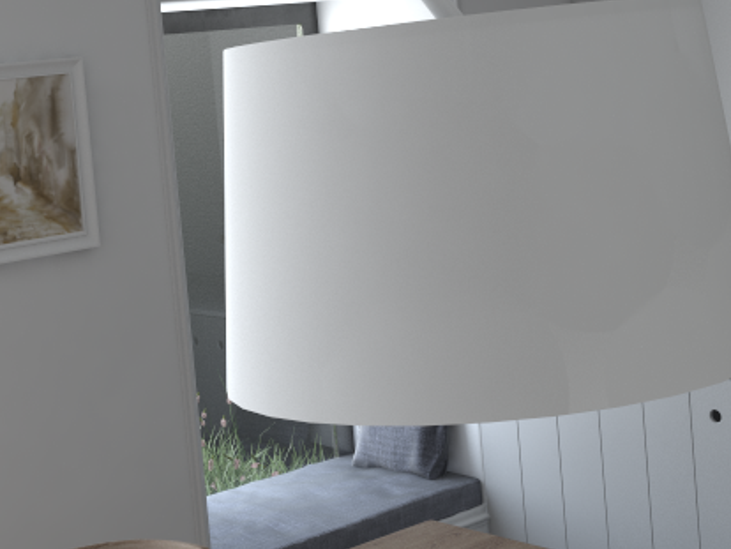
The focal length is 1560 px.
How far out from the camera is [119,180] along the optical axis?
153 inches

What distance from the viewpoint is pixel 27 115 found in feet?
12.0

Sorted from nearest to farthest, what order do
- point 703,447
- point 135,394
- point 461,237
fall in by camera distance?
point 461,237, point 135,394, point 703,447

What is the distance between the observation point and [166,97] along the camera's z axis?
397 cm

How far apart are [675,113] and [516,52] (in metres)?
0.14

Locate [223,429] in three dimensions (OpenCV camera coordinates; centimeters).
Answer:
(-44, 48, 491)

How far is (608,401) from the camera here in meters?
1.13

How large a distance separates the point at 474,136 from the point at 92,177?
9.12 ft

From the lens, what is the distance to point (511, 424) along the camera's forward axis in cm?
473

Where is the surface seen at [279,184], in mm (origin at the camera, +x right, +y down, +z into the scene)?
(-66, -69, 1189)

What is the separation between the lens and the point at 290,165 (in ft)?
3.87

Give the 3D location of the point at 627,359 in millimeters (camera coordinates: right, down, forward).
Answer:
(186, 59, 1138)

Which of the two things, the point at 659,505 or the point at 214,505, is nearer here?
the point at 659,505

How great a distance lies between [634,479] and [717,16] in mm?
1366

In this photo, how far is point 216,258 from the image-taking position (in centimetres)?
485

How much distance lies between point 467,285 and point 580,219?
0.09 meters

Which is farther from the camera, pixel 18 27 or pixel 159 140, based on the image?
pixel 159 140

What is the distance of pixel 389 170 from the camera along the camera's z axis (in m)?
1.13

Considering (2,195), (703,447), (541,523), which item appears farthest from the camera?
(541,523)

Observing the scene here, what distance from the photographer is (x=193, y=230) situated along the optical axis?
15.7 feet

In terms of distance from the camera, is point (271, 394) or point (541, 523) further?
point (541, 523)

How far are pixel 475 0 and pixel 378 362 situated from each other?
12.2 feet

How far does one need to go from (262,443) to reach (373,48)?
396 cm
